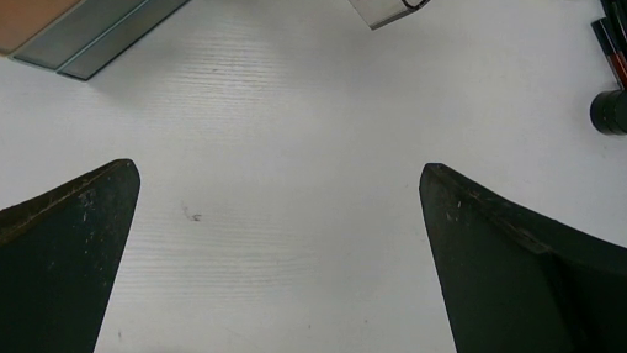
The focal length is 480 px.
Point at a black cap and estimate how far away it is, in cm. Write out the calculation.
Position in the image: (620, 112)
Edge pixels: (622, 90), (622, 135)
Size in the image = 135 - 90 = 45 px
True size ≈ 4.3 cm
Distance from the camera = focal length · true size / size in the image = 480 · 4.3 / 45 = 45.9 cm
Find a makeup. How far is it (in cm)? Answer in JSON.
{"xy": [601, 27], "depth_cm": 48.5}
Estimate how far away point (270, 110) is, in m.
0.437
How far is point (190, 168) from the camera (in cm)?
42.4
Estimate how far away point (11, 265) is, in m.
0.085
